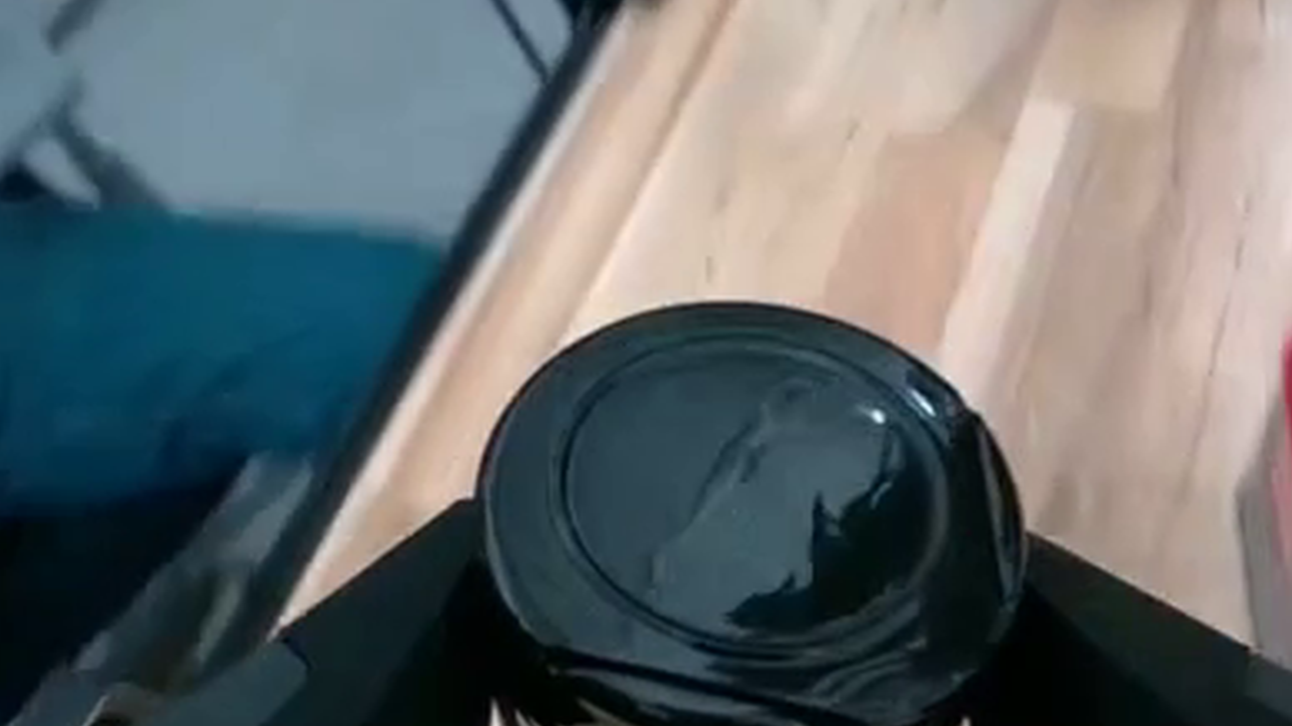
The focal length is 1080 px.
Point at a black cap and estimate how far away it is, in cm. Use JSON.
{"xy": [754, 534], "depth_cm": 8.1}
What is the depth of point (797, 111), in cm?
42.3
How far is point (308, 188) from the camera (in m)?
1.71
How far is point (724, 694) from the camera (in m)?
0.07
